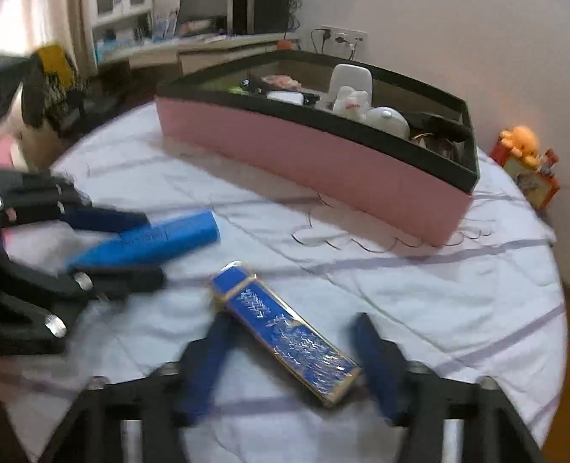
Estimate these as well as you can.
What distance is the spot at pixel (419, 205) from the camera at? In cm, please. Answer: 14.6 centimeters
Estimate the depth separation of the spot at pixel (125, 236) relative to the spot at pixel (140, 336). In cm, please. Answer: 2.6 centimeters
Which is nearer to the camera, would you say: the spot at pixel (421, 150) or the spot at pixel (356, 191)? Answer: the spot at pixel (421, 150)
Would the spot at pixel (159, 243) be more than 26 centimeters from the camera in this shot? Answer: nope
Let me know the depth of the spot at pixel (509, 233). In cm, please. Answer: 16.5 centimeters
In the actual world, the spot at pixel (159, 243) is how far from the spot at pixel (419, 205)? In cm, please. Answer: 15.5 centimeters
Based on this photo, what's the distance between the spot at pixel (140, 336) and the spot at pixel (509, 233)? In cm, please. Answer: 27.7 centimeters
